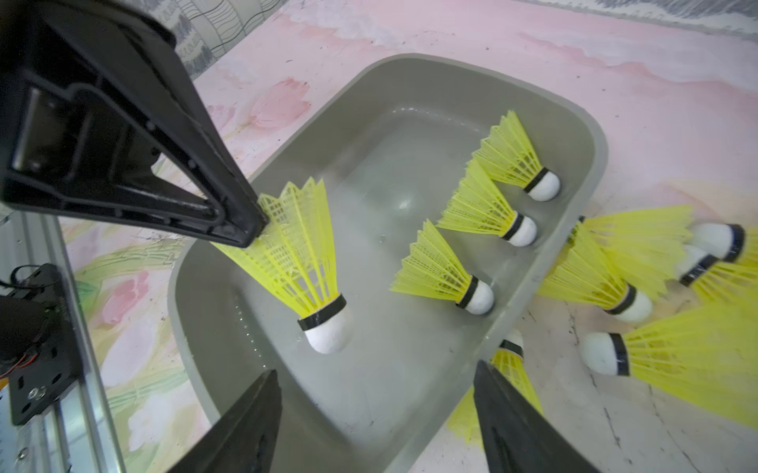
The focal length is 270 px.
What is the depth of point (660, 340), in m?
0.164
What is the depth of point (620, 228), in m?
0.192
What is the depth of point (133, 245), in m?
0.364
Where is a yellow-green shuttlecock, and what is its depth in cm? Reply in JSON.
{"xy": [506, 155], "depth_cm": 23.4}
